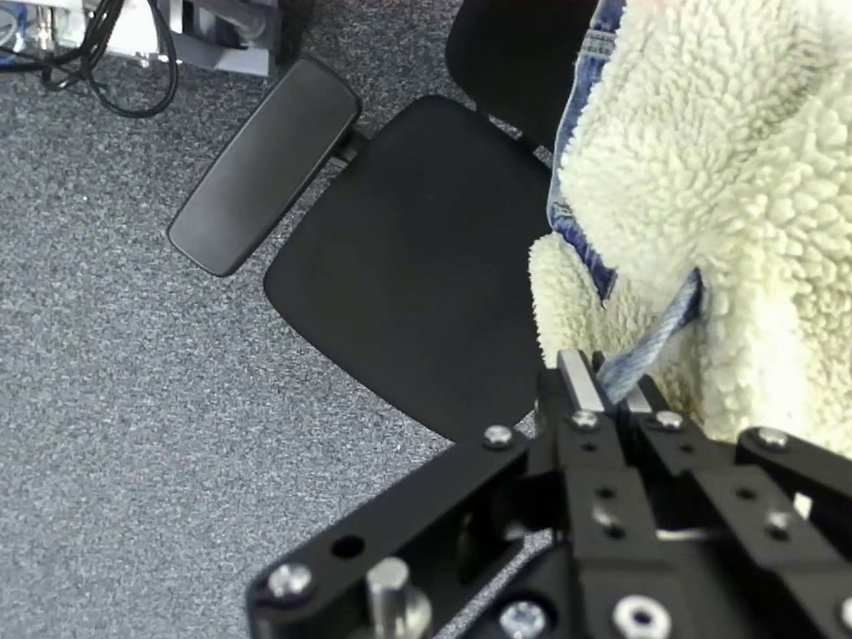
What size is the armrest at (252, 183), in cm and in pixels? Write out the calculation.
Real span ≈ 23.7 cm
Edges: (191, 259), (338, 77)
Apparent span = √((338 − 191)² + (259 − 77)²) = 234 px
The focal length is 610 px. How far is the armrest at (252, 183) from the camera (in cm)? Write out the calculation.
Distance = focal length × real span ÷ apparent span = 610 × 23.7 ÷ 234 = 61.8 cm
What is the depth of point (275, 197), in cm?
61.0
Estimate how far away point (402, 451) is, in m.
1.519
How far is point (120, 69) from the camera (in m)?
1.222
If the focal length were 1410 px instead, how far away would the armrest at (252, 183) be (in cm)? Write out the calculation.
Distance = focal length × real span ÷ apparent span = 1410 × 23.7 ÷ 234 = 142.8 cm
